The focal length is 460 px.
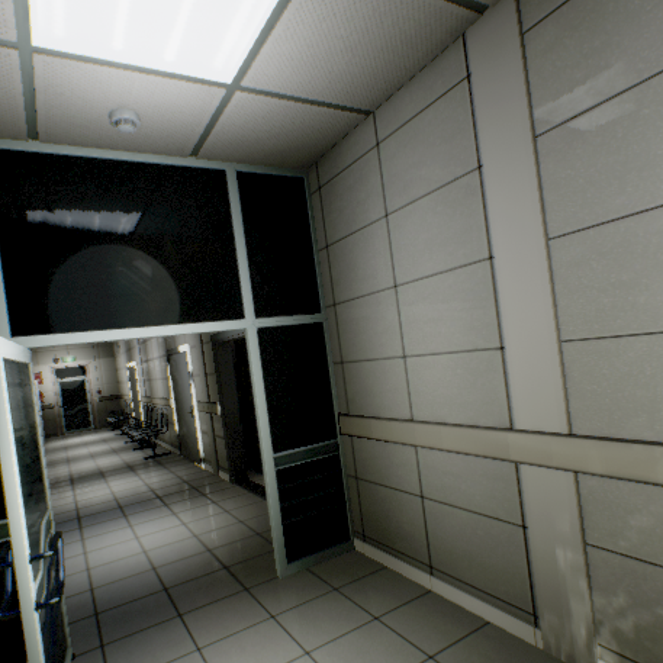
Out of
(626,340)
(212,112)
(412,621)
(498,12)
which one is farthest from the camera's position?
(212,112)

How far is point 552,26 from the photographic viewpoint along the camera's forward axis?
2159 mm

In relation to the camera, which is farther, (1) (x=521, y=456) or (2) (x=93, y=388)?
(2) (x=93, y=388)

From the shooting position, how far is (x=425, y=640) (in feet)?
8.43

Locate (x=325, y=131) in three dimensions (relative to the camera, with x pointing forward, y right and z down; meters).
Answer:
(3.42, -0.04, -1.42)

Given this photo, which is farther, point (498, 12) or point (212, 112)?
point (212, 112)

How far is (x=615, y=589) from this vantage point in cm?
205

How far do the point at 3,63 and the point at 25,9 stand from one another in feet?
1.32

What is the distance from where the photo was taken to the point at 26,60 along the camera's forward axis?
2.33m

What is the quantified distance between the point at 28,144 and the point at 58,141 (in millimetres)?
178

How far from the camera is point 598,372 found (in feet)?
6.78

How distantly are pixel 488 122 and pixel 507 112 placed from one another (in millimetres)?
116

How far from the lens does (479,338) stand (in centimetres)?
262

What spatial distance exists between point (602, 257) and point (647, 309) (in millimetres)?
290

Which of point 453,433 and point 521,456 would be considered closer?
point 521,456

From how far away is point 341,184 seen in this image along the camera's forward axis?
3.67m

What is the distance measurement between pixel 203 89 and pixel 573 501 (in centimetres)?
294

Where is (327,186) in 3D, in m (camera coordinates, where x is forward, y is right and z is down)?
(3.85, -0.03, -1.16)

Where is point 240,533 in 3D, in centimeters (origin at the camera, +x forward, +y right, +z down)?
(464, -93, 208)

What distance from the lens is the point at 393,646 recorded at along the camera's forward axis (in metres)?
2.55

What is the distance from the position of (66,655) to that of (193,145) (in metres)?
3.41

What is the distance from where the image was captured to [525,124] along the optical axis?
7.43ft

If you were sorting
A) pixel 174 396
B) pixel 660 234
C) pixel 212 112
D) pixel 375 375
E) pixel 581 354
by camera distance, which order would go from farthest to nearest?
pixel 174 396, pixel 375 375, pixel 212 112, pixel 581 354, pixel 660 234
